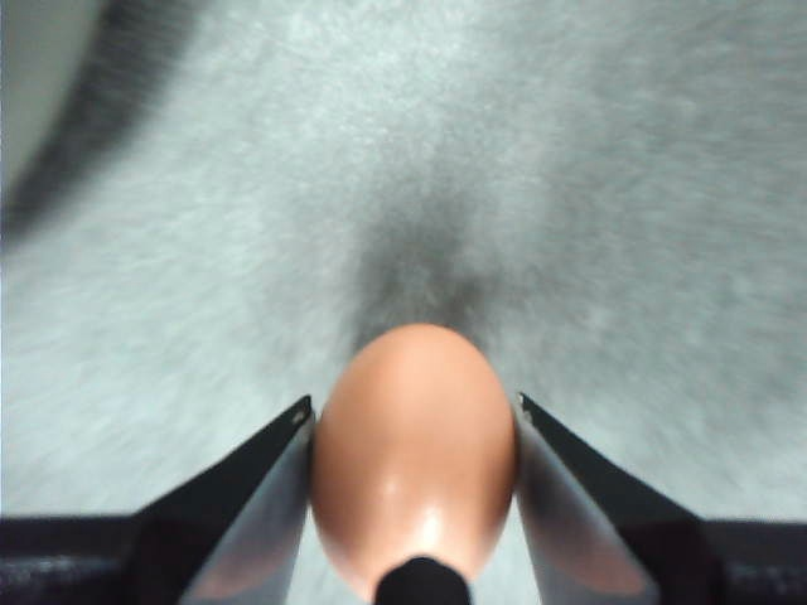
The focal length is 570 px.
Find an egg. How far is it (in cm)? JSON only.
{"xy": [412, 465], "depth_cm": 9.6}
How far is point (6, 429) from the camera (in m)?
0.160
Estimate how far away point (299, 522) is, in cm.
11.2
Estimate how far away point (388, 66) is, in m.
0.143
